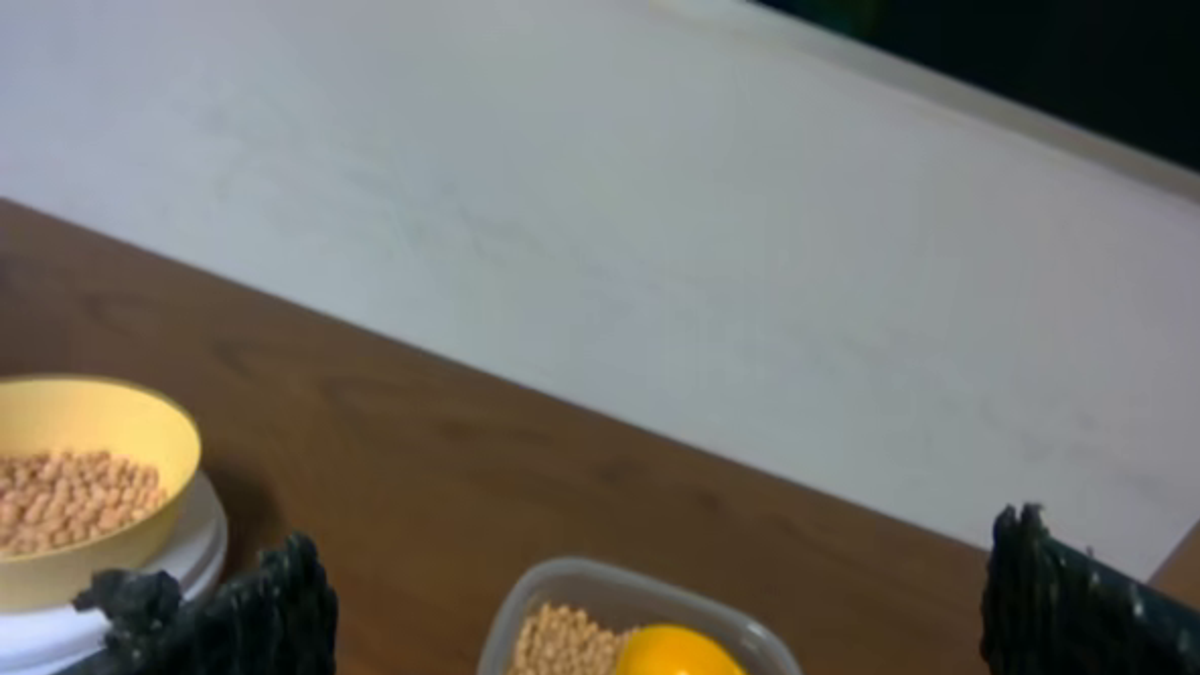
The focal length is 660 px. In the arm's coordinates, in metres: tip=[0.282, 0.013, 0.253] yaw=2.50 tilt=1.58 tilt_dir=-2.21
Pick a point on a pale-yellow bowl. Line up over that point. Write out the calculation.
Pale-yellow bowl: pixel (78, 414)
Where the gripper would land: below the image
Offset right in the image ≈ -0.248 m
Offset up in the image ≈ 0.219 m
Image right, in the arm's axes = (cos(yaw), sin(yaw)) = (cos(2.50), sin(2.50)) = (-0.801, 0.598)
Image up, in the arm's axes = (-sin(yaw), cos(yaw)) = (-0.598, -0.801)
Move = offset right * image right + offset up * image up = -0.248 * (-0.801, 0.598) + 0.219 * (-0.598, -0.801) = (0.068, -0.324) m
Goal = tip + move = (0.282, 0.013) + (0.068, -0.324) = (0.350, -0.311) m
Distance to move = sqrt(0.068^2 + (-0.324)^2) = 0.331 m
Already lined up (within 0.02 m)? 0.331 >= 0.02, so no
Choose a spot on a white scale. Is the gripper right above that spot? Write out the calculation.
White scale: pixel (51, 637)
Where the gripper would land: below the image
Offset right in the image ≈ -0.187 m
Offset up in the image ≈ 0.126 m
Image right, in the arm's axes = (cos(yaw), sin(yaw)) = (cos(2.50), sin(2.50)) = (-0.801, 0.598)
Image up, in the arm's axes = (-sin(yaw), cos(yaw)) = (-0.598, -0.801)
Move = offset right * image right + offset up * image up = -0.187 * (-0.801, 0.598) + 0.126 * (-0.598, -0.801) = (0.074, -0.213) m
Goal = tip + move = (0.282, 0.013) + (0.074, -0.213) = (0.356, -0.200) m
Distance to move = sqrt(0.074^2 + (-0.213)^2) = 0.225 m
Lined up (within 0.02 m)? 0.225 >= 0.02, so no
